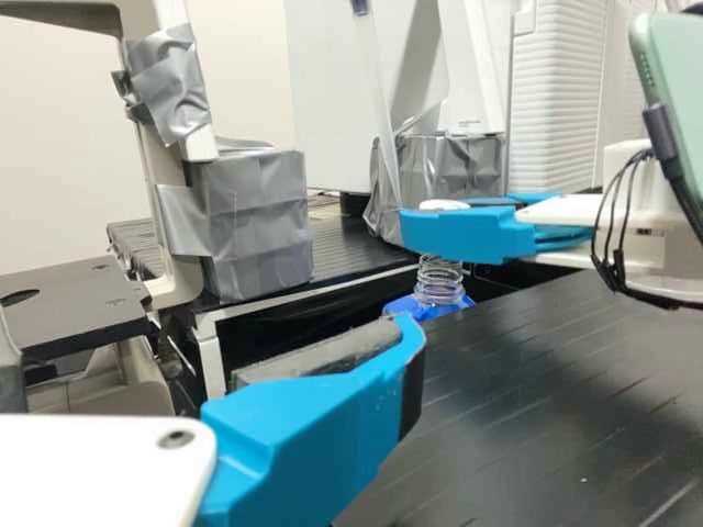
Operator: Please report the distance between the lens and the point at 442,167. Round it.
Robot: Somewhere near 0.45 meters.
Operator: the depth at the point at 290,157? Round it.
Robot: It's 0.39 meters away.
Operator: Estimate the distance between the camera and the point at 539,467. Round it.
Robot: 0.19 meters, roughly.
Operator: Which is closer to where the photo was taken from, the point at 127,135 or the point at 483,331?
Robot: The nearer one is the point at 483,331.
Operator: Camera-to-point at 486,42 range? Round it.
Robot: Depth: 0.46 meters.
Operator: The point at 483,331 is how far from the point at 486,42? Round it.
Robot: That's roughly 0.30 meters.
Operator: Say the depth of the point at 421,511. Round it.
Robot: The point at 421,511 sits about 0.17 meters away.
